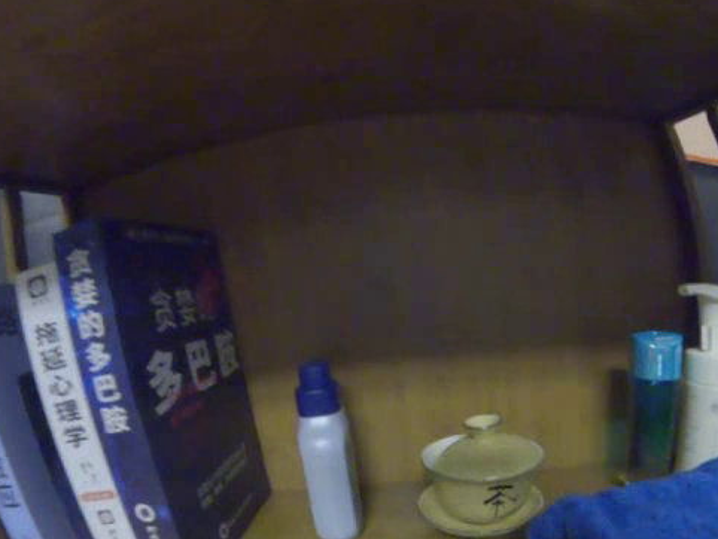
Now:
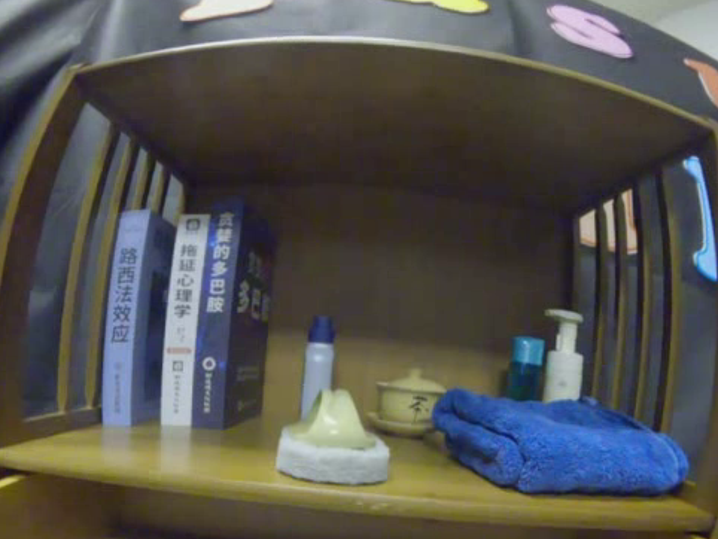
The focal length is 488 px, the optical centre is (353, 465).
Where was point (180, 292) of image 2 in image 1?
[61, 407]
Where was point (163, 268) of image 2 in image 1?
[27, 369]
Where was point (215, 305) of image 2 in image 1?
[115, 421]
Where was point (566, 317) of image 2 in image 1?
[710, 295]
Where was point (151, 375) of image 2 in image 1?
[80, 532]
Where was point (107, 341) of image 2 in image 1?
out of view
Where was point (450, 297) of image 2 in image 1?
[510, 270]
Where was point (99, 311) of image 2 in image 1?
out of view
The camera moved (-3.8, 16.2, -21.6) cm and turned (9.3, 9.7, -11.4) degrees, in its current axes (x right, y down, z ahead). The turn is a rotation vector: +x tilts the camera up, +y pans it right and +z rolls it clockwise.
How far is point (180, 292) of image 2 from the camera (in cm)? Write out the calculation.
Same point in image 1: (61, 407)
Lens distortion: too large to triangulate
Estimated depth ≈ 45.2 cm
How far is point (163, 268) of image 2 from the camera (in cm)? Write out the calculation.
Same point in image 1: (27, 369)
Lens distortion: too large to triangulate
Estimated depth ≈ 45.9 cm
